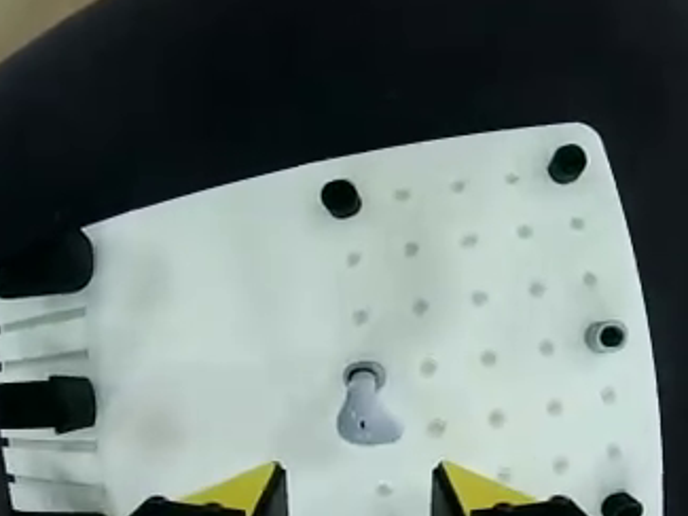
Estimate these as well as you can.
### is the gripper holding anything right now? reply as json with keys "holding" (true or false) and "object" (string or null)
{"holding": false, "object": null}

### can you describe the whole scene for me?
a white board with rows of small grey dots sits on a dark surface, with a few black pegs or knobs sticking up from it and some slots along its left side. a small pale grey piece that looks like an earbud is near the middle of the board. two yellow and black gripper fingers poke in from the bottom of the view.

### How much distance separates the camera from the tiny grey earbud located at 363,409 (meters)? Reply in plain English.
Relative to the camera, the tiny grey earbud located at 363,409 sits at a depth of 0.112 meters.

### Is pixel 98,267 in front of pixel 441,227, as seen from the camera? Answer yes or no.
No

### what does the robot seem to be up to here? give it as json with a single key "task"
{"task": "probably picking up or placing the small grey piece on the white board"}

